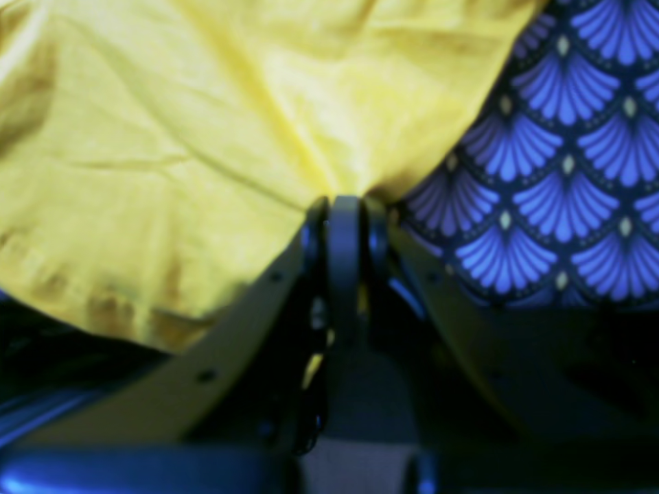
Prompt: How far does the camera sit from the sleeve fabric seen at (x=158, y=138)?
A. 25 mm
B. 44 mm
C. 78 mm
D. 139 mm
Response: D

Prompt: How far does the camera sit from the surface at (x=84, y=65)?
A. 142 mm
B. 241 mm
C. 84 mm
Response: A

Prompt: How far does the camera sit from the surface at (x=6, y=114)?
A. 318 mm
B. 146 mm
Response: B

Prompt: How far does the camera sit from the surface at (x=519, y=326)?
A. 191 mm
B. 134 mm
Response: B

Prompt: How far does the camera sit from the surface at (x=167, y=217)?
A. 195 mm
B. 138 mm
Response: B

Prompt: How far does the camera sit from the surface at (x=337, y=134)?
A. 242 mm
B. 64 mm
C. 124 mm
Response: C

